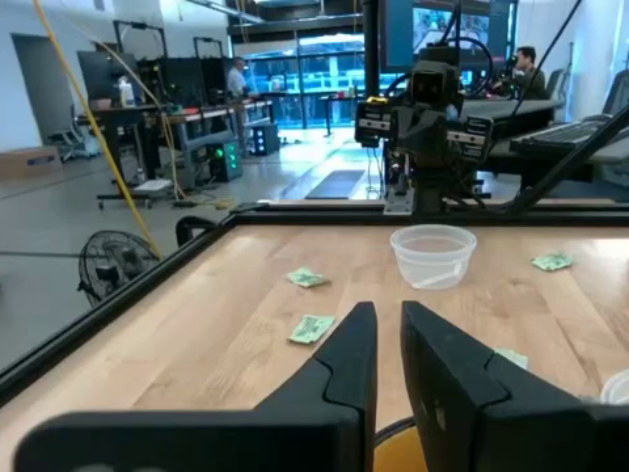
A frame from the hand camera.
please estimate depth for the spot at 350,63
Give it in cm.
473.2
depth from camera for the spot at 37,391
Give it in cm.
38.6
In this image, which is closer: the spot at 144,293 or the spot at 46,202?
spot at 144,293
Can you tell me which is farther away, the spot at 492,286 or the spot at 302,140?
spot at 302,140
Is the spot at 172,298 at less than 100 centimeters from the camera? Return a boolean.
true
